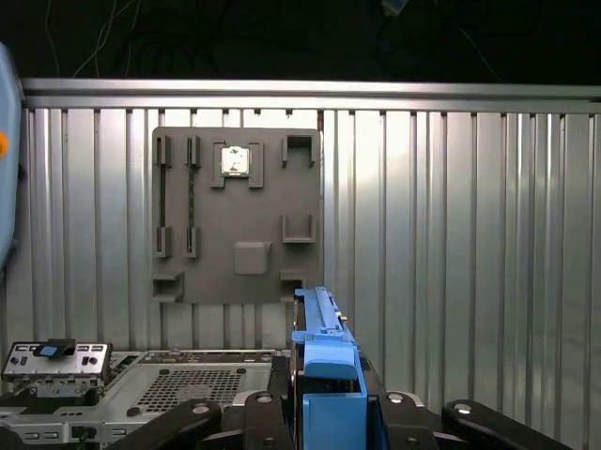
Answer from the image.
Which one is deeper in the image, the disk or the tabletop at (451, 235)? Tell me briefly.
The tabletop lies farther out.
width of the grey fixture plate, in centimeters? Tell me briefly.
Best guess: 20.5 cm.
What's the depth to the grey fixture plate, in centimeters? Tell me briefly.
The depth is 46.0 cm.
